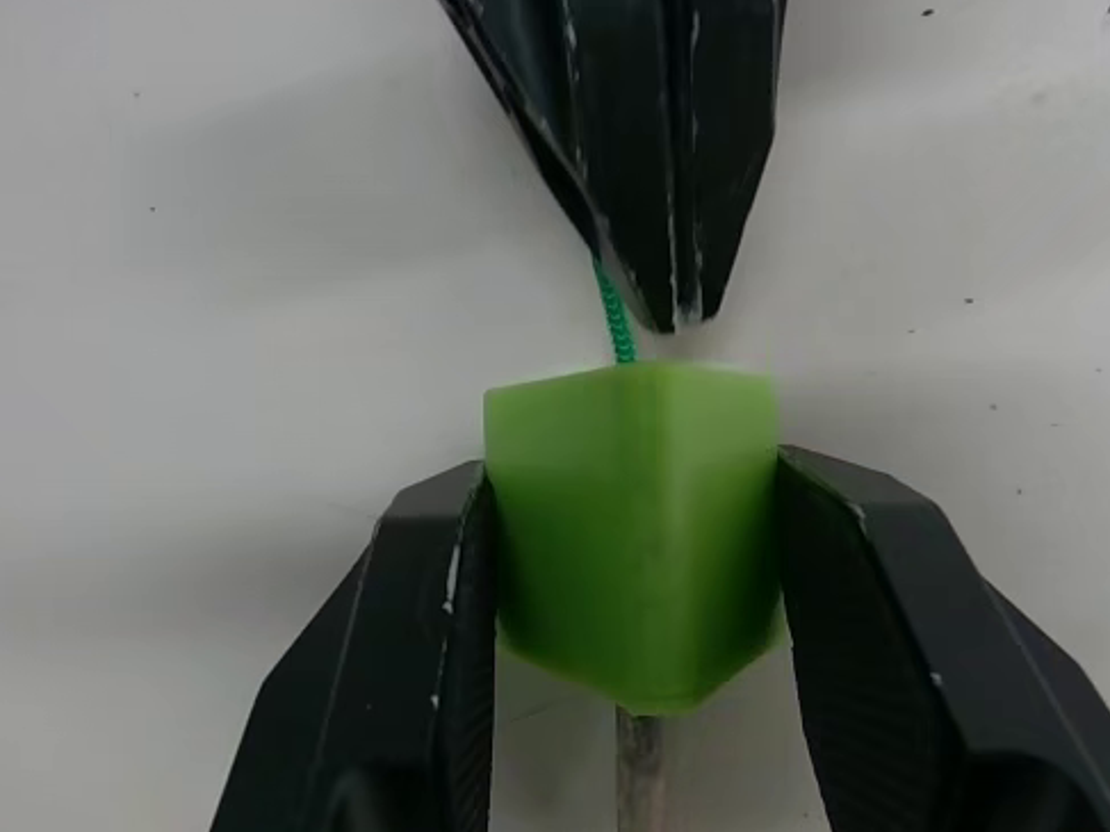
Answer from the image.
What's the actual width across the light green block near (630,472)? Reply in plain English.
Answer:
From the image, the width of the light green block near (630,472) is estimated at 2.7cm.
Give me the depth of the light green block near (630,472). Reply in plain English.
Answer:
Measured from the camera, the light green block near (630,472) is 7.9cm away.
